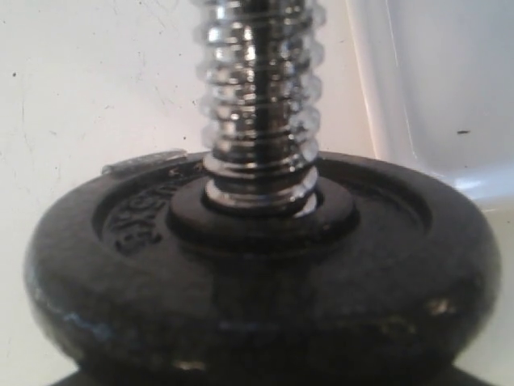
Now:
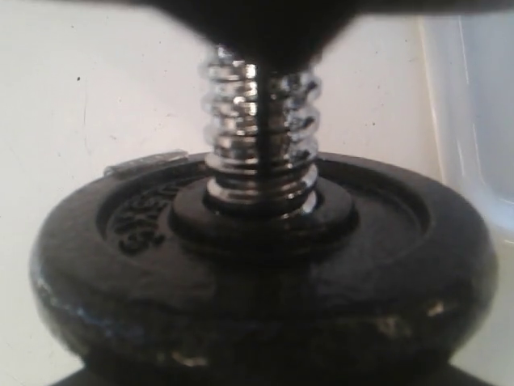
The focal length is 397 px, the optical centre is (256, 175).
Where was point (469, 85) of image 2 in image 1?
[401, 64]
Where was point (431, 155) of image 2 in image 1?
[369, 135]
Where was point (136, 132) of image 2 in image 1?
[79, 126]
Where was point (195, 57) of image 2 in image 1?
[133, 48]
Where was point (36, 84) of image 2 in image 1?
out of view
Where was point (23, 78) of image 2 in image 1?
out of view
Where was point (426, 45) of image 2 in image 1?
[359, 27]
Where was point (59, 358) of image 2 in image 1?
[22, 355]
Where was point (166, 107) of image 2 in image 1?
[107, 99]
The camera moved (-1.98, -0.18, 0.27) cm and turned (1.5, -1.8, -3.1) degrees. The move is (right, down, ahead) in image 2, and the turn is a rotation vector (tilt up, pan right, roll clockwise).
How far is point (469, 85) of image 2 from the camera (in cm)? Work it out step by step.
Match in image 1: (401, 64)
Lens distortion: small
With the camera's turn undone = (401, 64) rotated by (-1.5, 1.8, 3.1) degrees = (420, 82)
Parallax in x = 420 - 469 = -49 px
Pixels from centre = 420 - 256 = 164 px
Depth = (focal length · move right - pixels from centre · move ahead) / parallax = (397 · (-1.98) - 164 · 0.27) / (-49) = (-786.06 - 44.28) / (-49) = -830.34 / (-49) = 16.9 cm
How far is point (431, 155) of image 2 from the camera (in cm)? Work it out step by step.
Match in image 1: (369, 135)
Lens distortion: small
With the camera's turn undone = (369, 135) rotated by (-1.5, 1.8, 3.1) degrees = (384, 152)
Parallax in x = 384 - 431 = -47 px
Pixels from centre = 384 - 256 = 128 px
Depth = (focal length · move right - pixels from centre · move ahead) / parallax = (397 · (-1.98) - 128 · 0.27) / (-47) = (-786.06 - 34.56) / (-47) = -820.62 / (-47) = 17.5 cm
